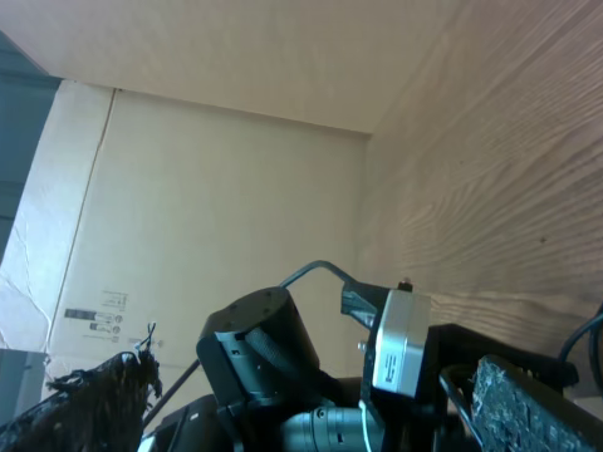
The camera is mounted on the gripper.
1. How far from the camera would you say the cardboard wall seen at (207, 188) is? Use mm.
approximately 1013 millimetres
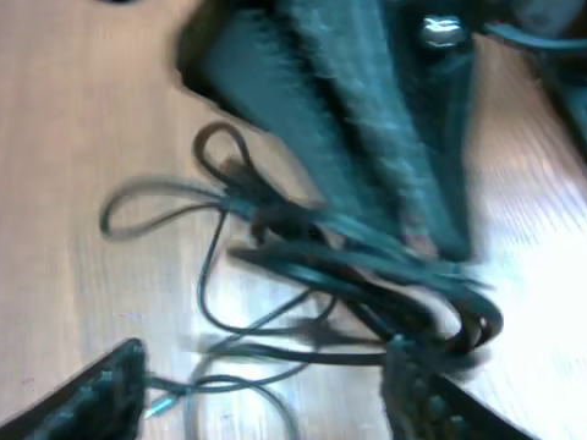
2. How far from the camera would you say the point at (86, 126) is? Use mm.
approximately 445 millimetres
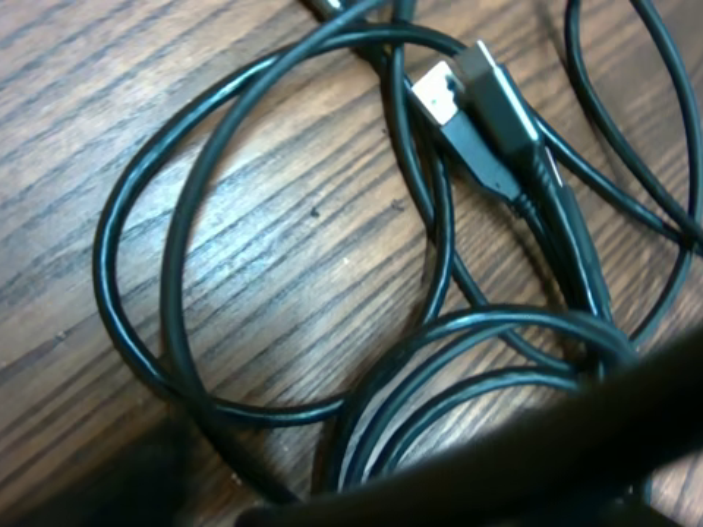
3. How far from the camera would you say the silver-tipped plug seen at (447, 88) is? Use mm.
approximately 127 millimetres
